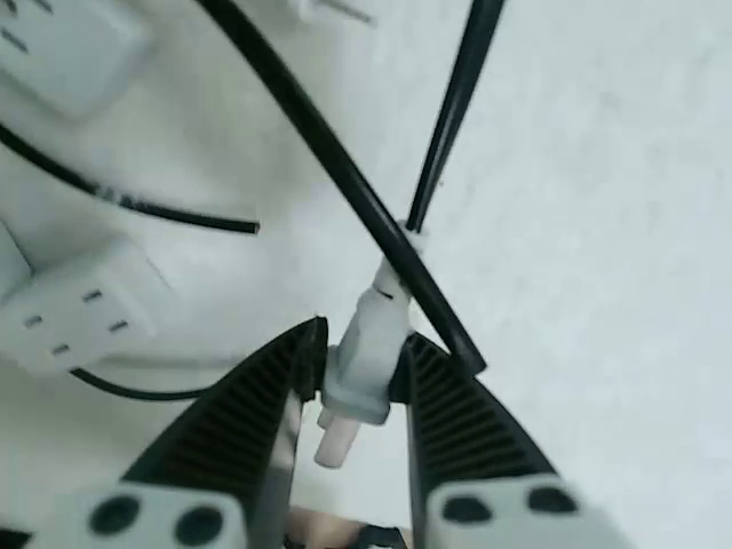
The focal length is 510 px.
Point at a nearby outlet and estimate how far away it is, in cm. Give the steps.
Pixel: (80, 302)
Edge pixels: (62, 264), (103, 356)
Apparent size = sqrt((103 - 62)^2 + (356 - 264)^2) = 101 px
Real size ≈ 3.1 cm
Depth = focal length * real size / apparent size = 510 * 3.1 / 101 = 15.7 cm
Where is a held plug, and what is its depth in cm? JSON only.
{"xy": [372, 321], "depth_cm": 11.7}
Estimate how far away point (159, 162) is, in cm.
14.8
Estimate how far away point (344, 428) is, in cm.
12.6
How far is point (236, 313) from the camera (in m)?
0.17
